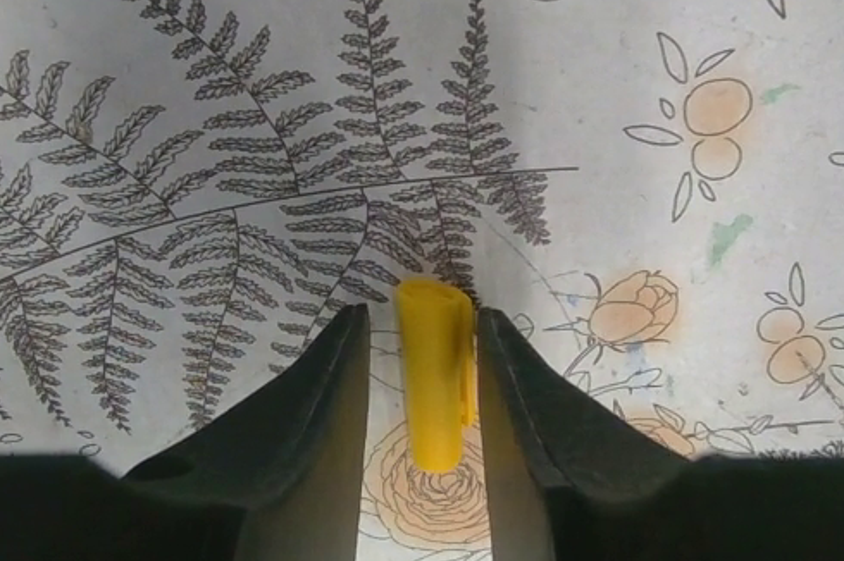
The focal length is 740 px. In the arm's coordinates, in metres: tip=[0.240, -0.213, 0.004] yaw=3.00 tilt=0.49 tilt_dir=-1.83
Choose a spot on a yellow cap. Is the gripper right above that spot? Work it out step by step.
Yellow cap: at (436, 308)
Where the gripper would land: (427, 322)
Error right in the picture ≈ 0.001 m
Error up in the picture ≈ 0.005 m
Picture right, in the arm's axes = (cos(yaw), sin(yaw)) = (cos(3.00), sin(3.00)) = (-0.990, 0.141)
Picture up, in the arm's axes = (-sin(yaw), cos(yaw)) = (-0.141, -0.990)
Move = error right * picture right + error up * picture up = 0.001 * (-0.990, 0.141) + 0.005 * (-0.141, -0.990) = (-0.002, -0.005) m
Goal = tip + move = (0.240, -0.213) + (-0.002, -0.005) = (0.238, -0.218) m
Distance to move = sqrt((-0.002)^2 + (-0.005)^2) = 0.005 m
Lined up (within 0.02 m)? 0.005 < 0.02, so yes
